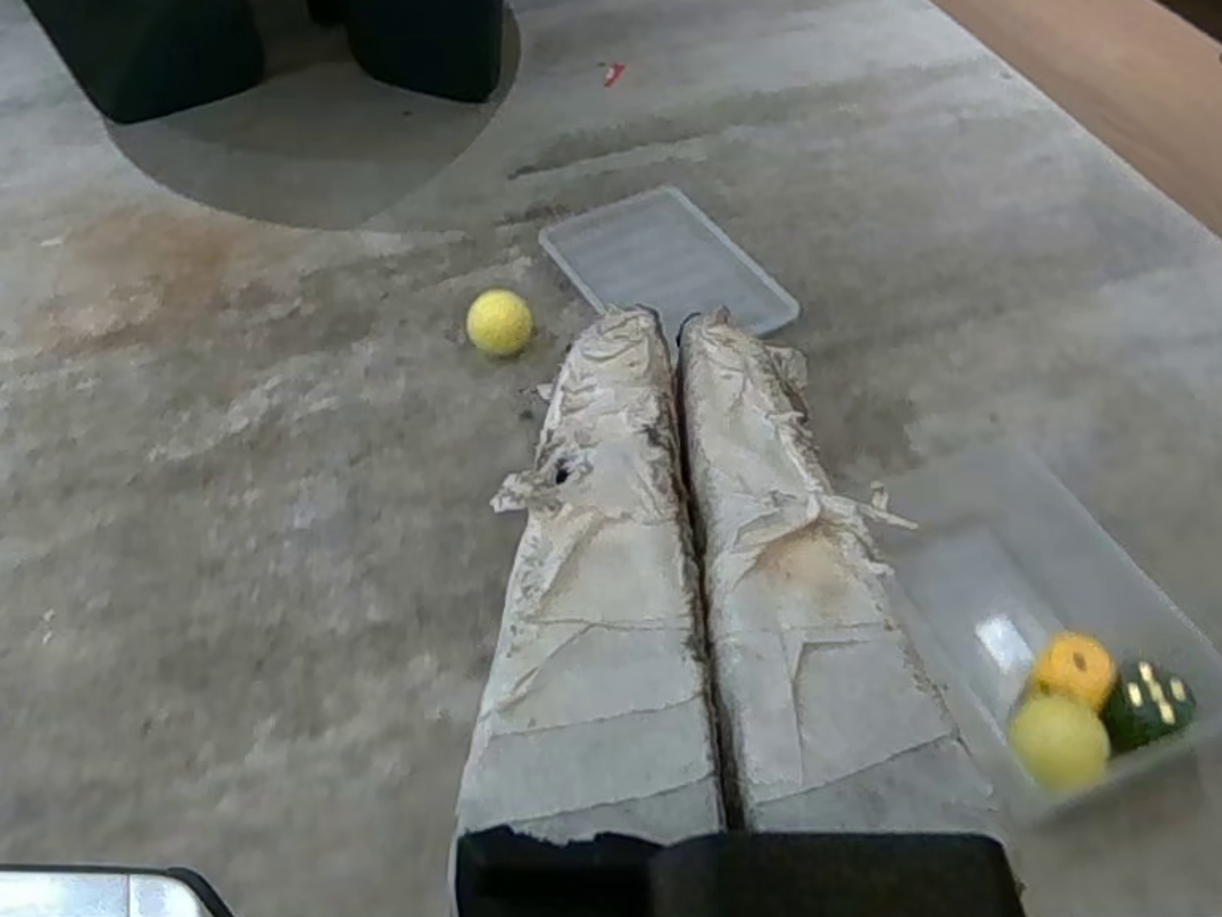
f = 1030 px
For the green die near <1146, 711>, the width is 62 mm.
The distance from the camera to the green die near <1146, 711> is 704 mm.
